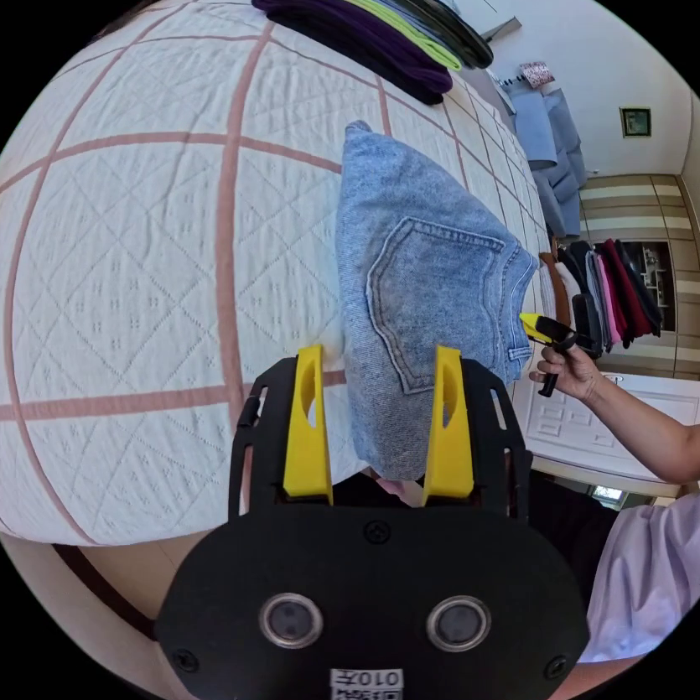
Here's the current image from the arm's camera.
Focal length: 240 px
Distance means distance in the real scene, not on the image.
distance from point 360,240 to point 322,158 is roughly 9.9 centimetres
Taking depth into account, point 189,481 and point 476,430 are 17.9 centimetres apart.
Point 334,288 and point 300,172 are 10.8 centimetres apart.
The camera is separated from point 204,391 by 13.5 centimetres.
Point 334,288 appears at a camera distance of 19.1 centimetres.
Between point 476,430 and point 360,240, the one that lies farther from the camera is point 360,240.
The distance between the camera and point 322,158 comes out to 17.6 centimetres.
The camera sees point 300,172 at a depth of 16.6 centimetres.
